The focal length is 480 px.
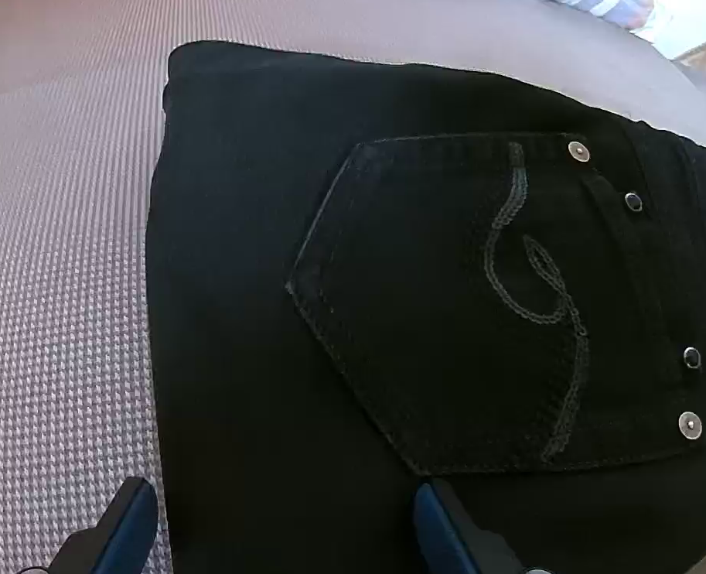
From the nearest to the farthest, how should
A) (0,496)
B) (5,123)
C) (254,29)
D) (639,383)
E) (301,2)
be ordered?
(0,496)
(639,383)
(5,123)
(254,29)
(301,2)

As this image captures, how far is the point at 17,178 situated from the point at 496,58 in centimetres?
32.9

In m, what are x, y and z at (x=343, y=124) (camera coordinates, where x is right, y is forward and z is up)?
(-0.002, 0.164, 0.058)

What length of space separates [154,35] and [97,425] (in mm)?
257

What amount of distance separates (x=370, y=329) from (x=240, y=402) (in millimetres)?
40

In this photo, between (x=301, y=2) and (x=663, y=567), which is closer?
(x=663, y=567)

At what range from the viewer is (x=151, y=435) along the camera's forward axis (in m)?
0.124

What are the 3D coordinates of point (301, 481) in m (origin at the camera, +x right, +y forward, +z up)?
(-0.012, 0.108, -0.047)

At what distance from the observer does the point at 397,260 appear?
0.466ft

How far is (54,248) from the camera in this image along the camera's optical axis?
15.5 cm

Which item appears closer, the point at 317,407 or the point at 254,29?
the point at 317,407

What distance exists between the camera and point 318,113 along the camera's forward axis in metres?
0.165

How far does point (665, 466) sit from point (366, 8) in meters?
0.360

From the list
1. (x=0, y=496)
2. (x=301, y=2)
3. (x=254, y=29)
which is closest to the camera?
(x=0, y=496)

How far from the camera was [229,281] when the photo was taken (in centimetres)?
13.1

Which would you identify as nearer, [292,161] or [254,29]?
[292,161]

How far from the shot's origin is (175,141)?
158 millimetres

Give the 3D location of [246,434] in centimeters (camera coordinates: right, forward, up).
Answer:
(-2.6, 11.2, -3.6)

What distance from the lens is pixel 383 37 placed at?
0.305m

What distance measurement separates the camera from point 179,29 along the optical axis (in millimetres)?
271

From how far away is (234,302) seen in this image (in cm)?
12.8

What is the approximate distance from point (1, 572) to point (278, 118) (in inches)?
6.80

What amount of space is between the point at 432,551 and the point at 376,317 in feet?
0.212
